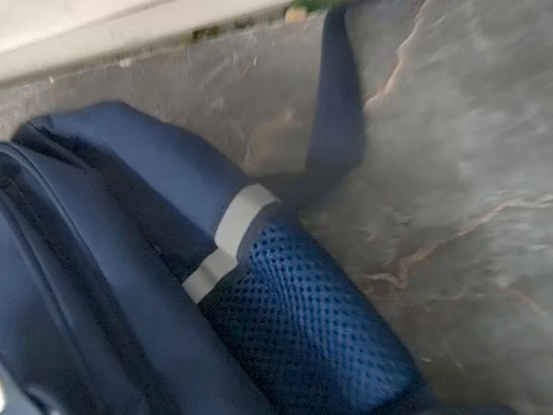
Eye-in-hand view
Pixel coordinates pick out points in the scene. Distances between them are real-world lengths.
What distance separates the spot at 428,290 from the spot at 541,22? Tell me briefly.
Somewhere around 10.0 cm.
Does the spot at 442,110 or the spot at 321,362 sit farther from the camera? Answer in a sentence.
The spot at 442,110 is deeper.
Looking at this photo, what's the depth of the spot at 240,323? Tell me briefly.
Depth: 16.7 cm.
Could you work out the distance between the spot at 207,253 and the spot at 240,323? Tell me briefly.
Approximately 2.7 cm.
